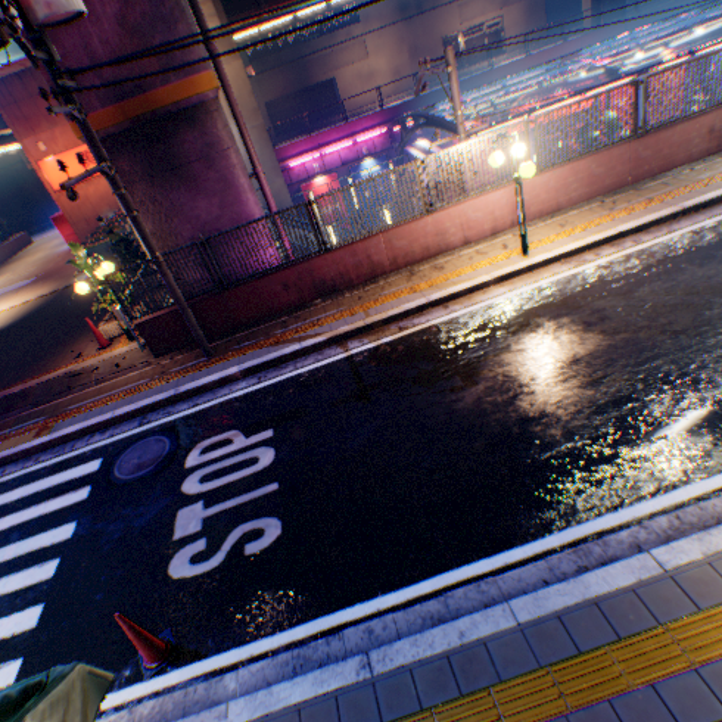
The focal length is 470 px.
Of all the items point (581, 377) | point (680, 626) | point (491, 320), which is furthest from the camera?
point (491, 320)

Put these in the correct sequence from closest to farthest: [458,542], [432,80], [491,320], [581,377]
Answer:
[458,542] < [581,377] < [491,320] < [432,80]

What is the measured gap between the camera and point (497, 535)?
204 inches

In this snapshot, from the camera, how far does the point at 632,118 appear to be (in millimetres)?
10811

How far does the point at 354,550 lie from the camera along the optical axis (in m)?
5.52

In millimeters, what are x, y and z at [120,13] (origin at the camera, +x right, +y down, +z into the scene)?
(-4770, -6828, 9278)

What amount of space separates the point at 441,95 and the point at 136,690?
1350 inches

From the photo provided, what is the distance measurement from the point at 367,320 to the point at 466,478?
15.2 ft

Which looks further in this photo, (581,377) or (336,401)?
(336,401)

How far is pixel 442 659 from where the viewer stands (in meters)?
4.10

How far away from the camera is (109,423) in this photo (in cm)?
954

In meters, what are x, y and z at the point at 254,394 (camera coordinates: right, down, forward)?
(-2.09, 0.66, 9.06)

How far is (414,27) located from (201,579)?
179ft

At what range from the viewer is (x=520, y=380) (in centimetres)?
722

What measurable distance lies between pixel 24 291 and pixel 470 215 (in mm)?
21427

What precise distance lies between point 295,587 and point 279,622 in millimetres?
413

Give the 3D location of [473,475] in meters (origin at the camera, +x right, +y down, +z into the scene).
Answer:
(1.41, 1.45, 5.97)

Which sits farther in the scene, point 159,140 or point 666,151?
point 666,151

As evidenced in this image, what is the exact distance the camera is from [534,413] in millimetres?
6580

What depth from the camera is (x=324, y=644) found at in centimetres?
467

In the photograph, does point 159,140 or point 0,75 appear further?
point 0,75

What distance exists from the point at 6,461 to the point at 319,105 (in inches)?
1961

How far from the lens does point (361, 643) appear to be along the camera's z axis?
459 centimetres
